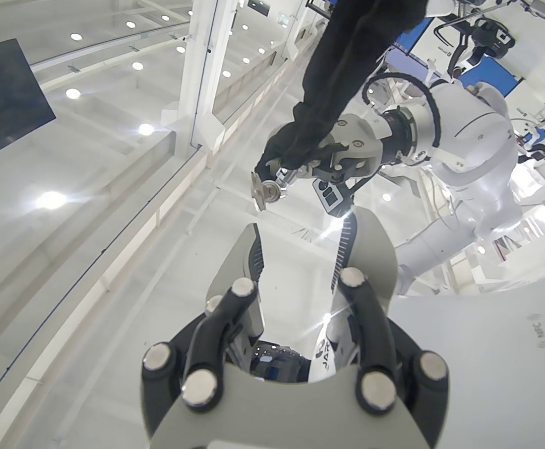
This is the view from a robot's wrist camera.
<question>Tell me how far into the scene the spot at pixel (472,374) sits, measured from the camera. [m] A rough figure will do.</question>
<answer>0.27 m</answer>
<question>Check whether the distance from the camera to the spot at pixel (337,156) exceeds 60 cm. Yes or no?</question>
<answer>no</answer>
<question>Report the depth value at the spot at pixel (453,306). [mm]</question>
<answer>339 mm</answer>
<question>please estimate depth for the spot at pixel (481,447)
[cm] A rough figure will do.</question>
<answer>23 cm</answer>
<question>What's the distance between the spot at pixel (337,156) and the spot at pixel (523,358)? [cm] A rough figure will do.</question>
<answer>31 cm</answer>
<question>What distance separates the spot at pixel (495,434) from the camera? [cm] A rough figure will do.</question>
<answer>23 cm</answer>
